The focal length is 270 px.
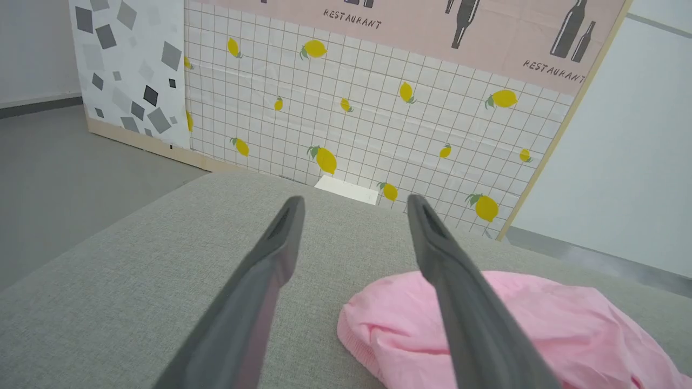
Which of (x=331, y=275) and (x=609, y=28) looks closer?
(x=331, y=275)

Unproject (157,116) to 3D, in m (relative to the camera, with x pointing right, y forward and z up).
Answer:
(-0.759, 1.050, 0.268)

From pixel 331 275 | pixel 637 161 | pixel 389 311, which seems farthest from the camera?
pixel 637 161

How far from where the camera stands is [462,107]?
2.620 feet

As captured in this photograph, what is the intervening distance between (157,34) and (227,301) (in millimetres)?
1176

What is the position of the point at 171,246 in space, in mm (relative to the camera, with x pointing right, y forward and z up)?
(-191, 286, -70)

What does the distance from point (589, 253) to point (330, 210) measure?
1.261 m

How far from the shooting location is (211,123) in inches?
39.59

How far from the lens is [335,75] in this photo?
2.744ft

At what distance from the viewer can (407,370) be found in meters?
0.175

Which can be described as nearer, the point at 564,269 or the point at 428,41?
the point at 564,269

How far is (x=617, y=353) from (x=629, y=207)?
1173 millimetres

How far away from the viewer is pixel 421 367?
176 mm

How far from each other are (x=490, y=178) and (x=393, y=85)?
44.1 centimetres

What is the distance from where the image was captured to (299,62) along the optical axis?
0.844 m

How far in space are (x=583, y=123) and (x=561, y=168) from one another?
6.61 inches

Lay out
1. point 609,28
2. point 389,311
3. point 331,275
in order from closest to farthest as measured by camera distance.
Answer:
1. point 389,311
2. point 331,275
3. point 609,28

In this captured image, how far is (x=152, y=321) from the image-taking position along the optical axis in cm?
20.8

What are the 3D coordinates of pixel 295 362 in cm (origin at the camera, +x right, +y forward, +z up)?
(-3.8, 20.3, -14.1)

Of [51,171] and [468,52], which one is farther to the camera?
[51,171]

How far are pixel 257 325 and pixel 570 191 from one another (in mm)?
1262

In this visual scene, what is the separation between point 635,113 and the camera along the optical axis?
82.4 centimetres

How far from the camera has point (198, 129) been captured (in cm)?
103.1
